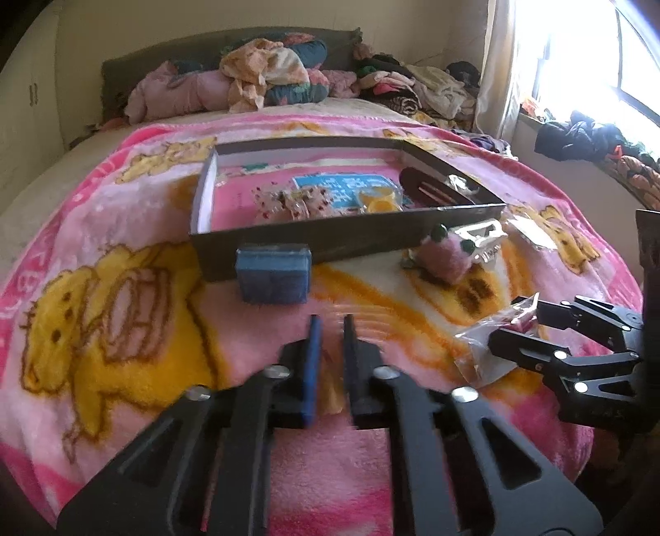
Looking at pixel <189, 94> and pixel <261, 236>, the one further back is pixel <189, 94>.
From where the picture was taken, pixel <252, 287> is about 14.4 centimeters away.
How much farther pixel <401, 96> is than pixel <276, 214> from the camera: 117.0 centimeters.
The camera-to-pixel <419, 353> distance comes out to 13.6 centimeters.
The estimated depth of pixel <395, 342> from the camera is 14.1 centimeters.
